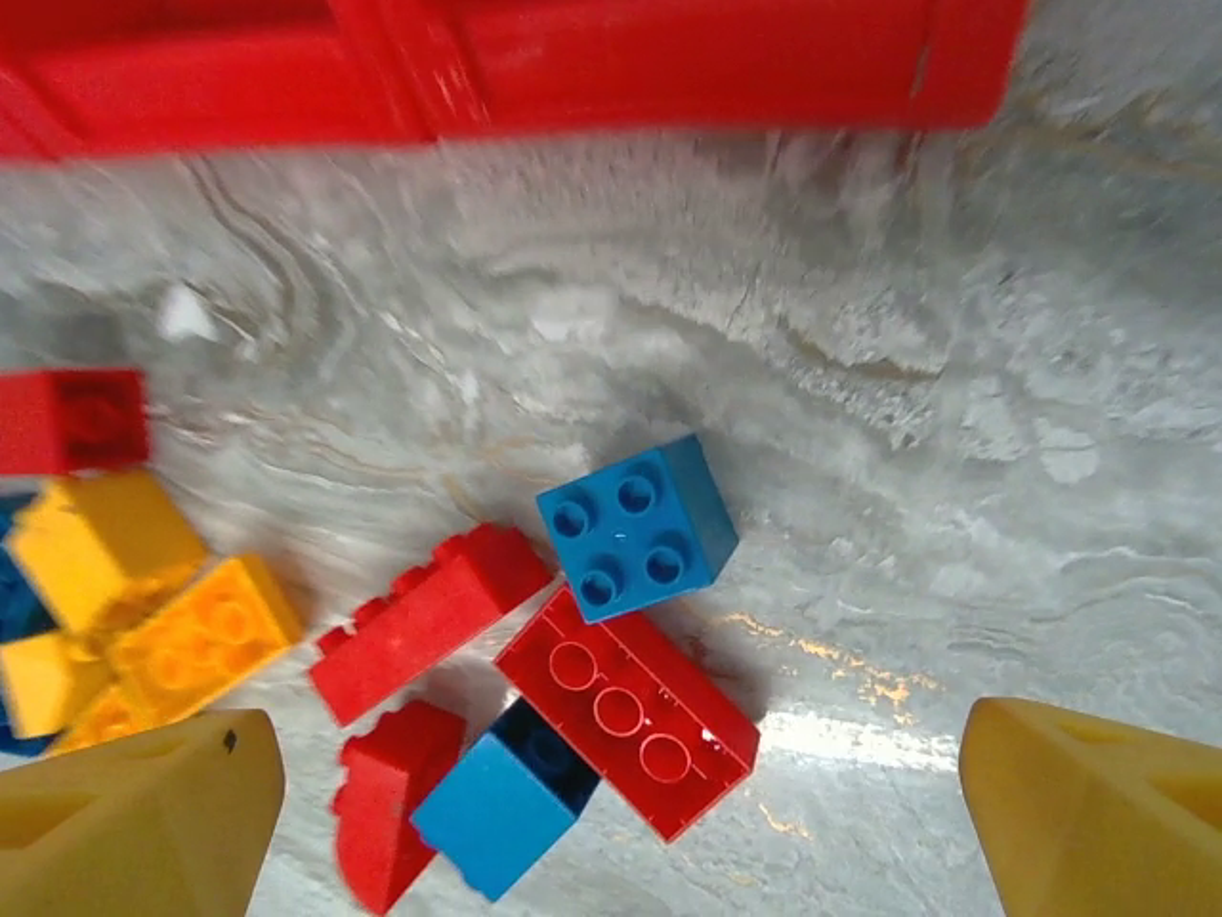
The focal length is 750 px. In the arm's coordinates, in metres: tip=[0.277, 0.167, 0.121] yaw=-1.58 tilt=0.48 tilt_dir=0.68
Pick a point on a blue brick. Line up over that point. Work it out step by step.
Blue brick: at (642, 533)
Where the gripper would land: (748, 563)
Gap right in the picture: about -0.017 m
Gap up in the picture: about 0.014 m
Picture right, in the arm's axes = (cos(yaw), sin(yaw)) = (cos(-1.58), sin(-1.58)) = (-0.009, -1.000)
Picture up, in the arm's axes = (-sin(yaw), cos(yaw)) = (1.000, -0.009)
Move = gap right * picture right + gap up * picture up = -0.017 * (-0.009, -1.000) + 0.014 * (1.000, -0.009) = (0.014, 0.017) m
Target = tip + move = (0.277, 0.167) + (0.014, 0.017) = (0.291, 0.184) m
Distance to move = sqrt(0.014^2 + 0.017^2) = 0.022 m
Lined up already (within 0.02 m)? 0.022 >= 0.02, so no
